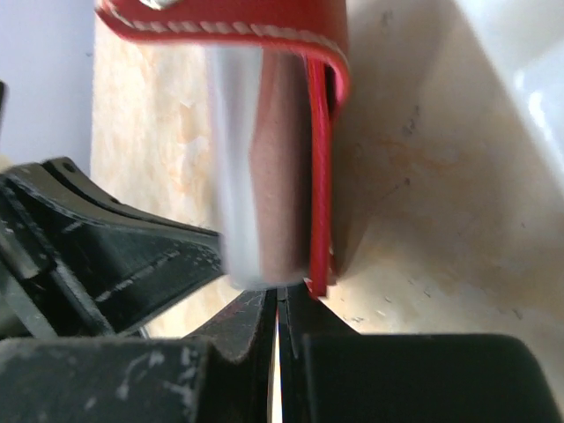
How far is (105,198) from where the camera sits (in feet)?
0.717

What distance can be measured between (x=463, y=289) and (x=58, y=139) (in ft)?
2.009

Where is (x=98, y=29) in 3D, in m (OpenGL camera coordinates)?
(-0.231, 0.229, -0.482)

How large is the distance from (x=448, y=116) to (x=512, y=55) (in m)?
0.023

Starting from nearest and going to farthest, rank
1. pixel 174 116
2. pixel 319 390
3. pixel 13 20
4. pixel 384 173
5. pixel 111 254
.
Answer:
pixel 319 390
pixel 384 173
pixel 111 254
pixel 174 116
pixel 13 20

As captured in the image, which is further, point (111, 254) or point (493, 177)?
point (111, 254)

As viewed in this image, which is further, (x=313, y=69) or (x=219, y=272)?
(x=219, y=272)

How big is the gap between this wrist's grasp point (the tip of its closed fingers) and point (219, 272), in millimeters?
69

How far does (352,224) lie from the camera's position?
155mm

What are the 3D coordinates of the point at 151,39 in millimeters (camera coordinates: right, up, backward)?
(-28, 37, -83)

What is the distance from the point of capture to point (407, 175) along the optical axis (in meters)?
0.133

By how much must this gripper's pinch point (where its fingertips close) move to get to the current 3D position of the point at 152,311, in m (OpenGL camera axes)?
(-0.068, -0.032, -0.056)

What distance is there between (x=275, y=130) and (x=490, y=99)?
0.063m

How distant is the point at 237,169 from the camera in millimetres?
109

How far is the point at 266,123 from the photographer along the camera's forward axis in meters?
0.104

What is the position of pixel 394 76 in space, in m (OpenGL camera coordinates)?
(0.040, 0.048, -0.134)

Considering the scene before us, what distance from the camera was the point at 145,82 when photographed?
1.145ft

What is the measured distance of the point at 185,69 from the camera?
276 mm

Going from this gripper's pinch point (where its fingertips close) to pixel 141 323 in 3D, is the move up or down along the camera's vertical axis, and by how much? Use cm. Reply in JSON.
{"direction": "down", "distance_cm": 3.8}

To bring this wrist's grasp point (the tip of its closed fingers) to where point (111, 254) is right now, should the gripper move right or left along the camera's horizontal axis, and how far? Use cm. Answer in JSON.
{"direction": "left", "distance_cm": 8.9}

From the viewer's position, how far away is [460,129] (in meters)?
0.116

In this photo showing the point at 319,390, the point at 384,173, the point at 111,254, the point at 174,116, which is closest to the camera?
the point at 319,390

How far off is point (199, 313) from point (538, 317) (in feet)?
0.777

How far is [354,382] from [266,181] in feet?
0.267

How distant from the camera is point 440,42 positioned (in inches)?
4.68

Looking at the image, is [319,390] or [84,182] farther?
[84,182]

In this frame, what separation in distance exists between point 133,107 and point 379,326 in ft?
1.104
